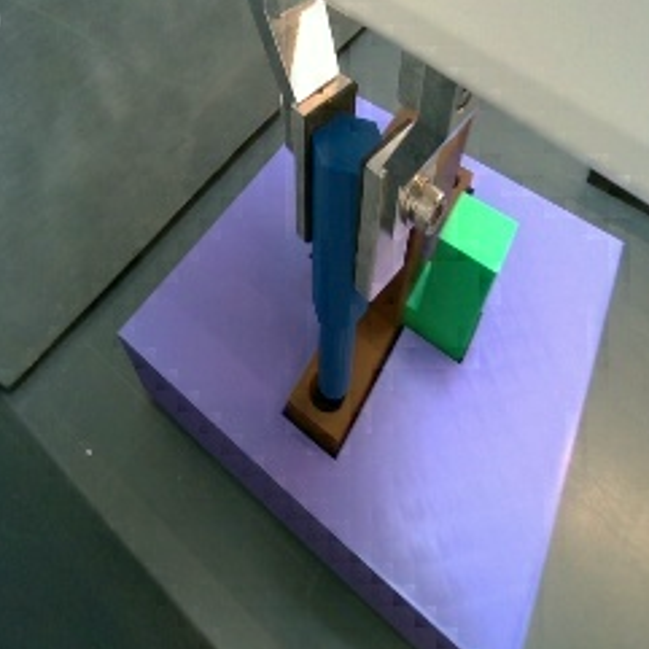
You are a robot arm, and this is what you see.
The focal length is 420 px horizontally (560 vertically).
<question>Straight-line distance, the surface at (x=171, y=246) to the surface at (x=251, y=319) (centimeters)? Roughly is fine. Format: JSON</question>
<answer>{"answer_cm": 13}</answer>
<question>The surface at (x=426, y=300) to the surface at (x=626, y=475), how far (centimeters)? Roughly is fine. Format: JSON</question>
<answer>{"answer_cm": 16}</answer>
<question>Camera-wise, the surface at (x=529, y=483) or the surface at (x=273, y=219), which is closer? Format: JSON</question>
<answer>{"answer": "surface at (x=529, y=483)"}</answer>
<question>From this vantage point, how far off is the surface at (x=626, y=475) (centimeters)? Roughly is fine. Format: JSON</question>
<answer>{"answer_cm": 26}</answer>
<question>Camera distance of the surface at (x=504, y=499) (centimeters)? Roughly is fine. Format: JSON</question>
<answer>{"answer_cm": 20}</answer>
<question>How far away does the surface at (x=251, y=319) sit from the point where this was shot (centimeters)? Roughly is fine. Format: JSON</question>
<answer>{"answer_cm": 24}</answer>
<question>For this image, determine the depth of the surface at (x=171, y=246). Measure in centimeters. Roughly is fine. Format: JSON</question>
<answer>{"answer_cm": 34}</answer>
